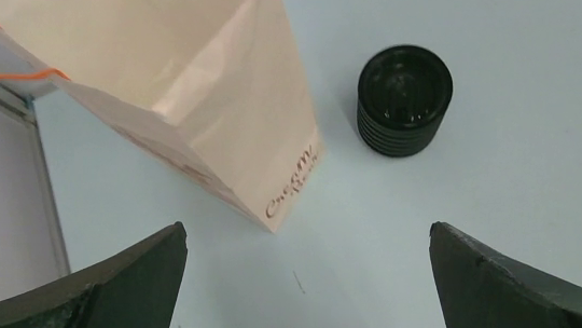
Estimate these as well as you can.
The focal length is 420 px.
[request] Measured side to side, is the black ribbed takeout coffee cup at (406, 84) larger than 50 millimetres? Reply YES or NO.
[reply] YES
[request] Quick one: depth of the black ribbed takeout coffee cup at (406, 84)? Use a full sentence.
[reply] Measured from the camera, the black ribbed takeout coffee cup at (406, 84) is 423 millimetres away.
